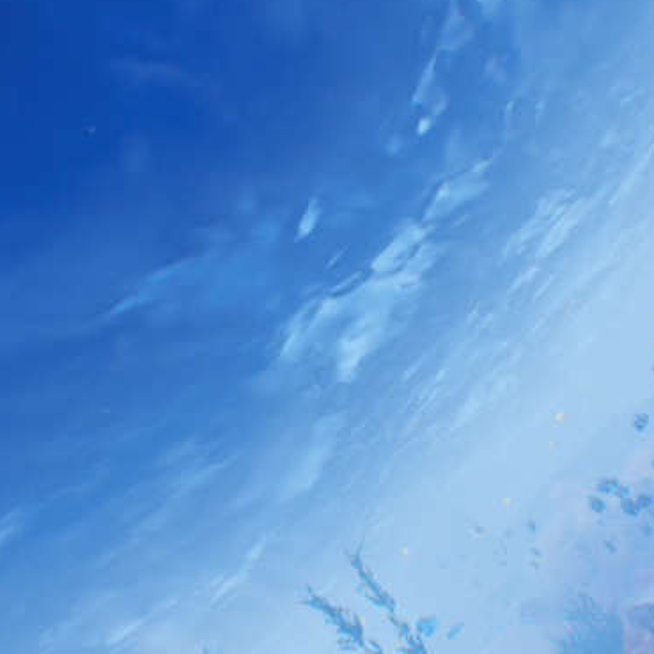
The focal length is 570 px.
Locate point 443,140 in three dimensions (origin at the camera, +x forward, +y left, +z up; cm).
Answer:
(1449, -302, 463)

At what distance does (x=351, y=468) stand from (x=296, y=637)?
101 ft

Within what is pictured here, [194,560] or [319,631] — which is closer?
[194,560]

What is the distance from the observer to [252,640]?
37945mm

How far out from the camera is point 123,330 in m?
11.5

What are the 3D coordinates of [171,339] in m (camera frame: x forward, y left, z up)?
(12.57, 3.28, -0.33)

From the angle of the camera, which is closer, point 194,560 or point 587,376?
point 194,560

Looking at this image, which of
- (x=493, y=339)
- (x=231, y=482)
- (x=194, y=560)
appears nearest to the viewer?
(x=231, y=482)

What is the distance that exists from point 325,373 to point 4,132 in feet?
39.7

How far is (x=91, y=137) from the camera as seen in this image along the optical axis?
8691mm

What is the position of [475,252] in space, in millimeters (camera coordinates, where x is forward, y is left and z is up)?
(20331, -5452, 2611)

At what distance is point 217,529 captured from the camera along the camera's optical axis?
21.0 metres

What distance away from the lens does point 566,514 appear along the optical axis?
33.1 m

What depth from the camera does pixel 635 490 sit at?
26.0 metres

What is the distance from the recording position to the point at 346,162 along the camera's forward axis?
12.6 meters

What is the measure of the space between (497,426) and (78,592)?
37.8m

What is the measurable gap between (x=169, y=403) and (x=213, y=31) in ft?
27.3

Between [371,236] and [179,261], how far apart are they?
5.64 m

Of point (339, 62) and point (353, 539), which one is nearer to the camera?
point (339, 62)

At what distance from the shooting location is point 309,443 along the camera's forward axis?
21.6 m

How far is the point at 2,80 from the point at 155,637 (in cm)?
2367

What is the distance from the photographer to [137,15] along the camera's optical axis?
8.05 m

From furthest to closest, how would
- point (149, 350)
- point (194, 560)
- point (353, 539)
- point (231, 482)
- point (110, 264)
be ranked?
1. point (353, 539)
2. point (194, 560)
3. point (231, 482)
4. point (149, 350)
5. point (110, 264)
